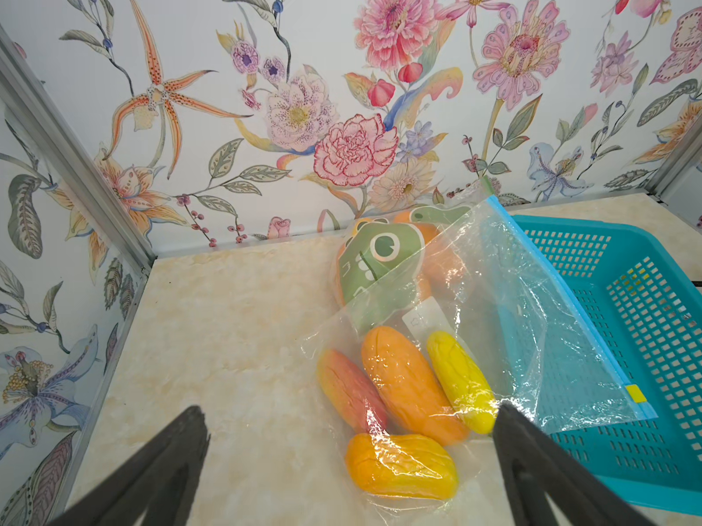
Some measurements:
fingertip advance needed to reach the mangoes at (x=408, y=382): 185 millimeters
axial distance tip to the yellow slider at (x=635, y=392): 122 millimeters
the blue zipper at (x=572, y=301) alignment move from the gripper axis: 240 millimeters right and 97 millimeters down
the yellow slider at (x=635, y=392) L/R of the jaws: right
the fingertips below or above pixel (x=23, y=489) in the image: above
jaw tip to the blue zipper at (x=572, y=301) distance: 328 millimeters
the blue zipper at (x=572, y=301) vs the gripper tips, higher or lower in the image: higher
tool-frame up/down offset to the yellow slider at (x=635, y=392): 133 millimeters down
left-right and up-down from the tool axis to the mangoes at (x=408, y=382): 68 millimeters right and 193 millimeters down
